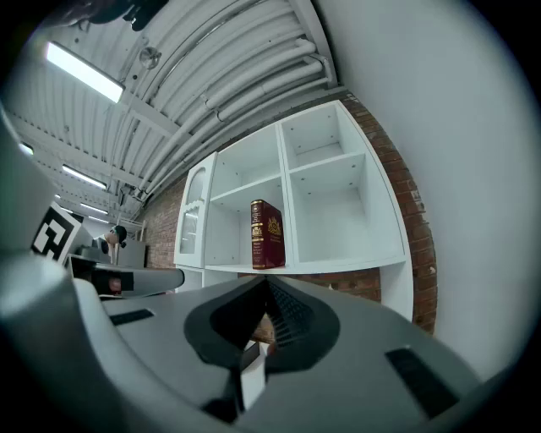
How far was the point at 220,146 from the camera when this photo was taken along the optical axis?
1355 millimetres

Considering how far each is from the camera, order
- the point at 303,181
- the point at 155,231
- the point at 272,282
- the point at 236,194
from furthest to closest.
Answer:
the point at 155,231, the point at 236,194, the point at 303,181, the point at 272,282

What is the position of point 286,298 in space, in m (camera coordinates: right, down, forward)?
(0.012, 0.058, 0.079)

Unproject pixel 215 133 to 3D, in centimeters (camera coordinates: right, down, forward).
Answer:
(-61.9, -91.7, 122.7)

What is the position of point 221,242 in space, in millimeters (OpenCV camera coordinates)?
(-247, 140, 621)

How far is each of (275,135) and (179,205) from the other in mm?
1547

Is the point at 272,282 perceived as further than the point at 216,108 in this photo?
No

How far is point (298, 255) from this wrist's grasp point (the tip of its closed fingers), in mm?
256

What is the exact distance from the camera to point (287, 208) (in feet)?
1.287

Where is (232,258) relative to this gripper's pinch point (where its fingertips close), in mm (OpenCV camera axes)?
(-198, 185, 557)

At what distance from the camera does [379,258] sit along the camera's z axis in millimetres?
247

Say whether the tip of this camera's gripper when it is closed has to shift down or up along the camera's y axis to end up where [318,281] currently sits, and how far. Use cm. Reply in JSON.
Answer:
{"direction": "down", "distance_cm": 26.3}

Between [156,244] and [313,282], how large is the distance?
90.40 inches

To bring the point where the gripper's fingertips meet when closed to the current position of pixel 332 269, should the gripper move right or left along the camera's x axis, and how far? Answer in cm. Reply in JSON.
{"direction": "right", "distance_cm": 16.0}

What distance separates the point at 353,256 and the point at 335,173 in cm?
34.5

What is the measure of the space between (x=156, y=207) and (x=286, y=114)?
2781 millimetres

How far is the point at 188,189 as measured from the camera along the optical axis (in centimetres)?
74.3

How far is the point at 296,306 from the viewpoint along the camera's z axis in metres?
0.070

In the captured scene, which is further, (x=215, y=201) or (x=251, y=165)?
(x=251, y=165)

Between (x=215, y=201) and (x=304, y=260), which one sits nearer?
(x=304, y=260)

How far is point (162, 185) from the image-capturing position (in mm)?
2086

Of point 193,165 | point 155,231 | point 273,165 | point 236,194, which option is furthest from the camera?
point 155,231

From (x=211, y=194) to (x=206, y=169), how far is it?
0.589 feet

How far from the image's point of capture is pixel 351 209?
0.514 m

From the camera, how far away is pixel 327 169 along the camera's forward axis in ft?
1.314

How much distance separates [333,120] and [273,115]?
82.6 centimetres

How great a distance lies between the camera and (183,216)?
67.9 centimetres
